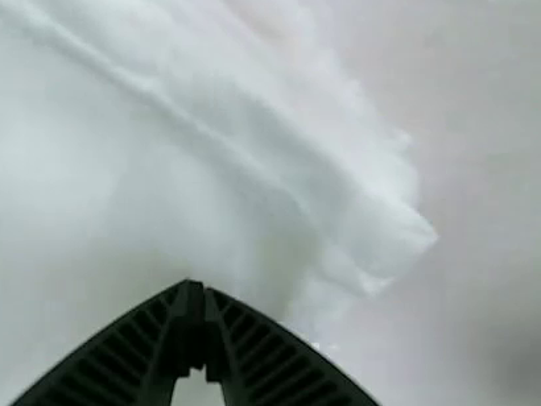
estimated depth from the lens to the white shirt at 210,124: 13.1 cm.
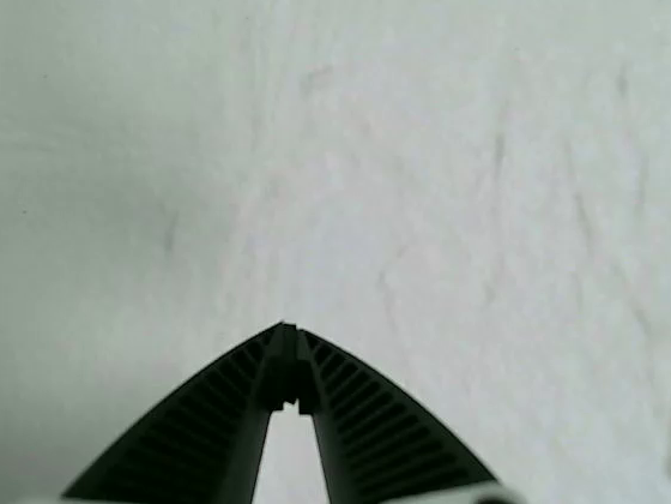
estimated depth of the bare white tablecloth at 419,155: 18.4 cm.
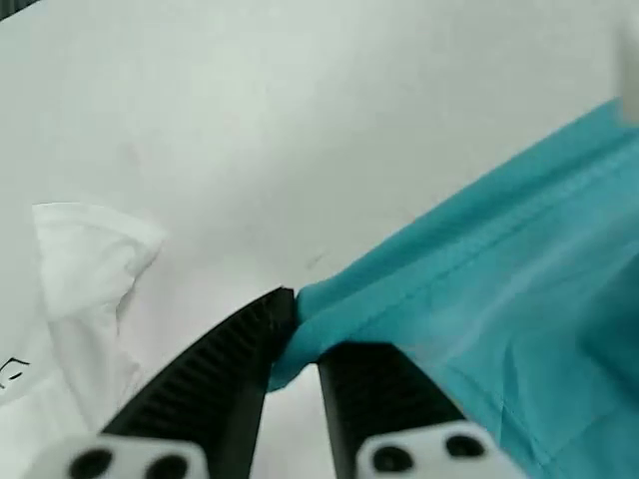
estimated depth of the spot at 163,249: 32.9 cm.
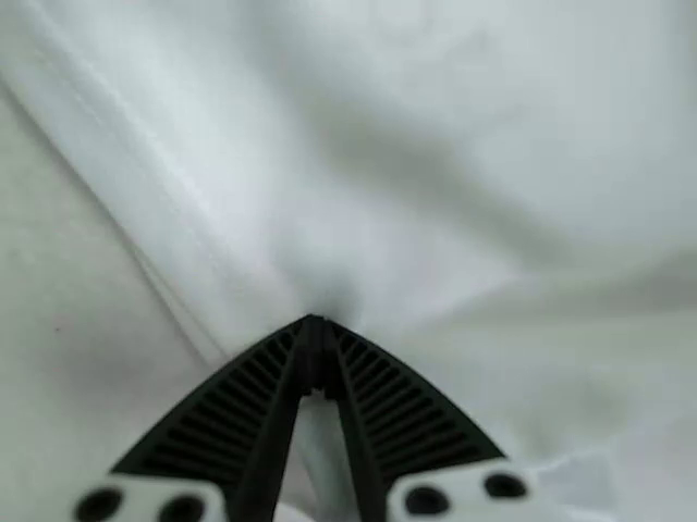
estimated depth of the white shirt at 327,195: 13.4 cm.
